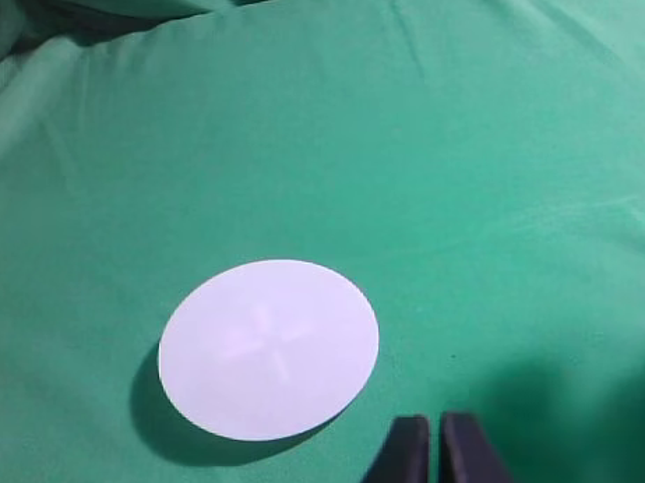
What gripper opening do I need for the round white plate seen at (267,351), in meters? Return JSON.
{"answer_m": 0.118}

